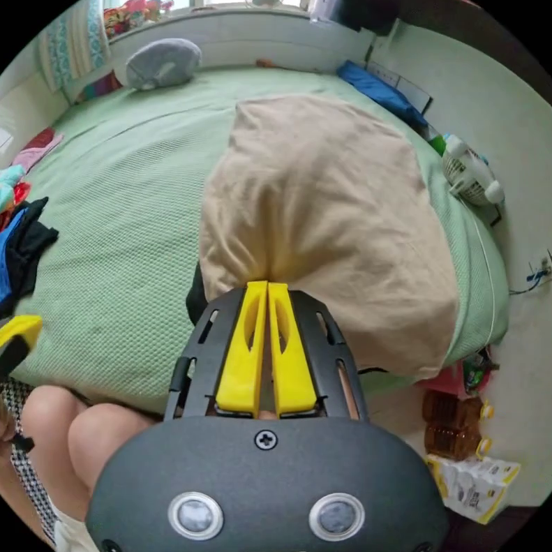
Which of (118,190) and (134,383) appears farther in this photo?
(118,190)

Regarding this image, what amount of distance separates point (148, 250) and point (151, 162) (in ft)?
0.790

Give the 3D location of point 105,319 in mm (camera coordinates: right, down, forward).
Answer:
(-247, 58, 211)

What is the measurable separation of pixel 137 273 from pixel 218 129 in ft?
1.275

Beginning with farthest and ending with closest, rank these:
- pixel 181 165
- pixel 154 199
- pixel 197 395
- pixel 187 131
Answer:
pixel 187 131
pixel 181 165
pixel 154 199
pixel 197 395

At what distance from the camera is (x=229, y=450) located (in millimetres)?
38

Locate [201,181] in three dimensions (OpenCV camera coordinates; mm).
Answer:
(-132, -171, 314)

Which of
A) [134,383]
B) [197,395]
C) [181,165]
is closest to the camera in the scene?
[197,395]

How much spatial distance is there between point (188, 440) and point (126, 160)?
0.546 m

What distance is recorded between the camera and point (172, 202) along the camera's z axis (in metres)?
0.293

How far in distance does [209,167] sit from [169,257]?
19.4 centimetres

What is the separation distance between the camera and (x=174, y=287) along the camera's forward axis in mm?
243

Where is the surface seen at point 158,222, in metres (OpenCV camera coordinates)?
(-0.188, -0.088, 0.274)

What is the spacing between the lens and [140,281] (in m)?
0.240

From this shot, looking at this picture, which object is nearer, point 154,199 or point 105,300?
point 105,300

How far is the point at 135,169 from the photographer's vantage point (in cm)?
32.6

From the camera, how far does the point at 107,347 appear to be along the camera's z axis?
19.9 cm

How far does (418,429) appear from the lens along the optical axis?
0.590 m

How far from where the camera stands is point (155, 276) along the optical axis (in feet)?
0.810

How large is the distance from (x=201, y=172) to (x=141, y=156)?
190mm

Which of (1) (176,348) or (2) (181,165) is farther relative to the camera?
(2) (181,165)

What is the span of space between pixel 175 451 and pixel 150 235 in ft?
0.997

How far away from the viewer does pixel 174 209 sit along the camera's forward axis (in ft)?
0.946
